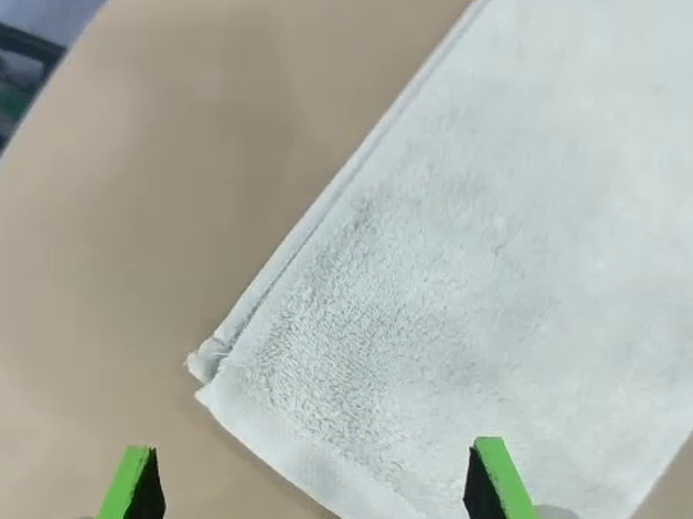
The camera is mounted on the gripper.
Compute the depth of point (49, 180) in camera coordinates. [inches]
Somewhere near 8.4 inches.
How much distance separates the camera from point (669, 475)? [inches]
Roughly 7.9 inches from the viewpoint.
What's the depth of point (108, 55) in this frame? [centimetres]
Point (108, 55) sits about 21.1 centimetres away.
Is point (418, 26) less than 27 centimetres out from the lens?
yes
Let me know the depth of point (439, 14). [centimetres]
Approximately 20.4 centimetres.
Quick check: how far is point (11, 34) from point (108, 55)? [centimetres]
It comes to 86.9 centimetres.
